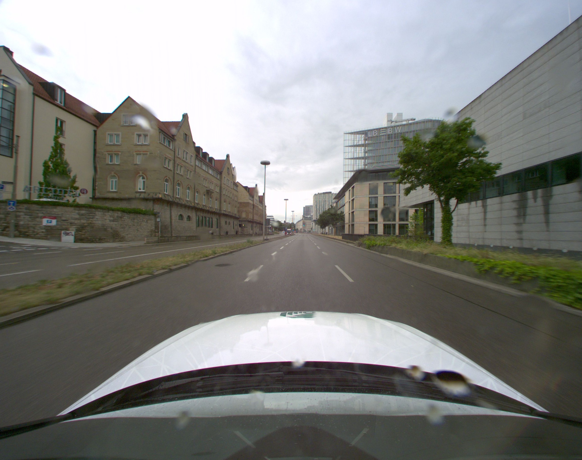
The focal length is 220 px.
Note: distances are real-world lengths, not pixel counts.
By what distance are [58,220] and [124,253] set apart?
1246cm

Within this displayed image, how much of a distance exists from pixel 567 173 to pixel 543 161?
16.3 ft

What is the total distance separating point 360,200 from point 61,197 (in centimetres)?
5745

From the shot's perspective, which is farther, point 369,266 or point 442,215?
point 442,215

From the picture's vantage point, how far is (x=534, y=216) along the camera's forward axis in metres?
13.4

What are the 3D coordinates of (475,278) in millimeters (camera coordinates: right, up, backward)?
(5216, -1407, -6279)

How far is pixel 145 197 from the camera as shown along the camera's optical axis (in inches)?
1244

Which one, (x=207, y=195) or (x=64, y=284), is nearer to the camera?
(x=64, y=284)

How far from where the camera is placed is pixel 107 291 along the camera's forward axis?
5442 mm

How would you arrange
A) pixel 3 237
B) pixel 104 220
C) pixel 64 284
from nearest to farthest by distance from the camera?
pixel 64 284 < pixel 3 237 < pixel 104 220

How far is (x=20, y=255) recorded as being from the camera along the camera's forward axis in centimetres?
1292

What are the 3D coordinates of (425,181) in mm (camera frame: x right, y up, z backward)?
(8629, 3069, -14417)

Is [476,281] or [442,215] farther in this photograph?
[442,215]

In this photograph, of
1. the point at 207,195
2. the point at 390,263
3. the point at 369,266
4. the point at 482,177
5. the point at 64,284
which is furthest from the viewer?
the point at 207,195

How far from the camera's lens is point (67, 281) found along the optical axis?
5728mm

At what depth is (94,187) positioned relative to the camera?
105ft

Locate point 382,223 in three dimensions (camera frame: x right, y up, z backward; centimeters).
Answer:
(2336, 131, -5835)

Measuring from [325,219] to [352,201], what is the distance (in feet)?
49.3

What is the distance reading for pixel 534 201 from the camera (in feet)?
44.1

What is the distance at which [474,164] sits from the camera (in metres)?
11.8

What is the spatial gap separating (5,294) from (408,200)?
3361cm

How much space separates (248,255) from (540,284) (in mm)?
11920

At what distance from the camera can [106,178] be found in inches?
1262
